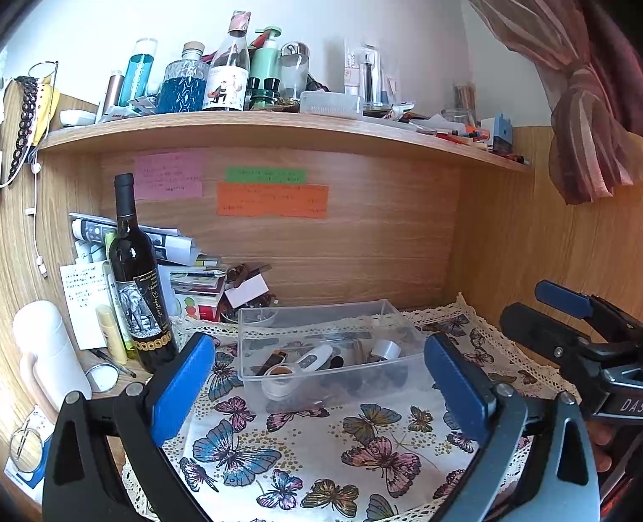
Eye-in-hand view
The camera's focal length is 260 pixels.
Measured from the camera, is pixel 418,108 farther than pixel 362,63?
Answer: yep
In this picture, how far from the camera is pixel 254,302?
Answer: roughly 0.449 metres
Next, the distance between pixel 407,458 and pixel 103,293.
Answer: roughly 0.473 metres
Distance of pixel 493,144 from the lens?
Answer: roughly 0.356 metres
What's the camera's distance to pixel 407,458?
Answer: roughly 0.217 metres
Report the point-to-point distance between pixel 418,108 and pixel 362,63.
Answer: roughly 0.168 metres
